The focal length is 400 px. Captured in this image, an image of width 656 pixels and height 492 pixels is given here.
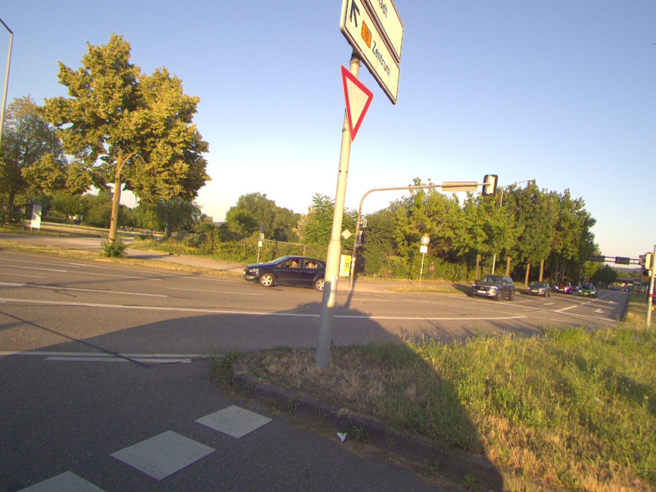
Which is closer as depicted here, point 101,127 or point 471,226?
point 101,127

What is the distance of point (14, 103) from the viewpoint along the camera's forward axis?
2855 centimetres

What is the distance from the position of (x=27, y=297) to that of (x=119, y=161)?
14.4 meters

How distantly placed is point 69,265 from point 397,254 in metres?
31.0

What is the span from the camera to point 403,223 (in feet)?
110

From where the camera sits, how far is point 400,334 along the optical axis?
8.86m

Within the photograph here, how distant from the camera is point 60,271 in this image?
13834 mm

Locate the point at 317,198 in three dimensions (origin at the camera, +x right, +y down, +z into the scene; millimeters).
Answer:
(-755, -3675, 33031)

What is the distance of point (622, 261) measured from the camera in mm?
71716

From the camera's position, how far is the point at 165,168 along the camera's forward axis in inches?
766

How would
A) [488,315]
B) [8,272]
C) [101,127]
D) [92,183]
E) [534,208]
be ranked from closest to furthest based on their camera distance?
[8,272], [488,315], [101,127], [92,183], [534,208]

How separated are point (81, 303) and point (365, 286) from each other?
17.3 meters

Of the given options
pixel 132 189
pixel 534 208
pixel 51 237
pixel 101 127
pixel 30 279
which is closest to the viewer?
pixel 30 279

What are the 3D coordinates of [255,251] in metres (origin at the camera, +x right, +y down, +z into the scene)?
(-5.54, 0.41, 31.47)

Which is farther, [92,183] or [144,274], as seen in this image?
[92,183]

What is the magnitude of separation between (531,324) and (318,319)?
8.43 metres

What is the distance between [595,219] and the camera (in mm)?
53048

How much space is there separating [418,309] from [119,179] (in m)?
16.1

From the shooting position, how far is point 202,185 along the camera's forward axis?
24.6m

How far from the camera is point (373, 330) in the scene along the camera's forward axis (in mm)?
9045

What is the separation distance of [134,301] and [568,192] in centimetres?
5942

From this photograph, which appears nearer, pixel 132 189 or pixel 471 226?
pixel 132 189

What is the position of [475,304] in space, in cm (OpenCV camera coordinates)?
(775, 295, 2075)
